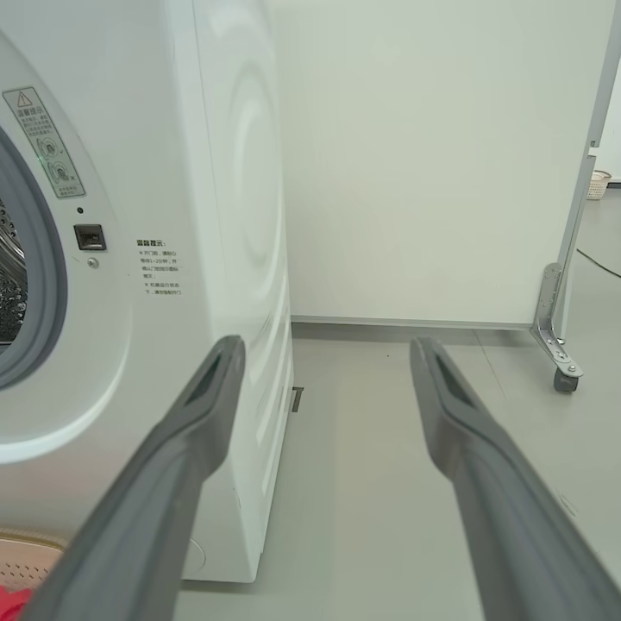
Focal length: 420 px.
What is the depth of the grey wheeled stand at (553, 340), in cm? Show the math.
Actual size ≈ 25.3 cm
Edges: (543, 279), (563, 392)
Size in the image = √((563 - 543)² + (392 - 279)²) = 115 px
Distance from the camera = focal length · actual size / size in the image = 420 · 25.3 / 115 = 92.4 cm
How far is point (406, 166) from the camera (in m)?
0.850
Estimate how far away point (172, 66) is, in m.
0.258
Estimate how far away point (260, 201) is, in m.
0.496
